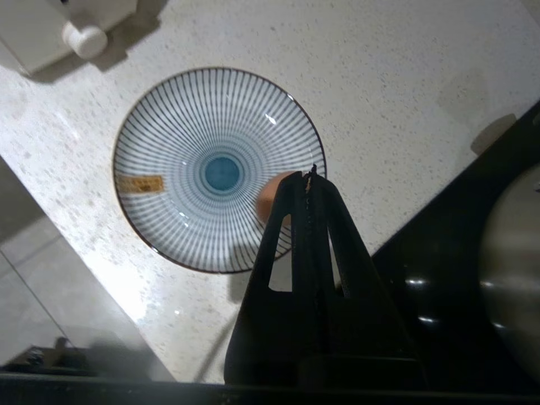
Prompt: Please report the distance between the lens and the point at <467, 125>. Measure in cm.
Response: About 39.2 cm

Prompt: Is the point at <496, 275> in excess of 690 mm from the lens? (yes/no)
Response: No

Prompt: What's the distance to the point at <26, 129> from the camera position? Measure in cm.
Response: About 29.1 cm

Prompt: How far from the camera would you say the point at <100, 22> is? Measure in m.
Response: About 0.291 m

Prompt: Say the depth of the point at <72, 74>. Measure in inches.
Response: About 12.0 in

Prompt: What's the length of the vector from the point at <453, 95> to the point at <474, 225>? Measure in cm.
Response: About 14.2 cm

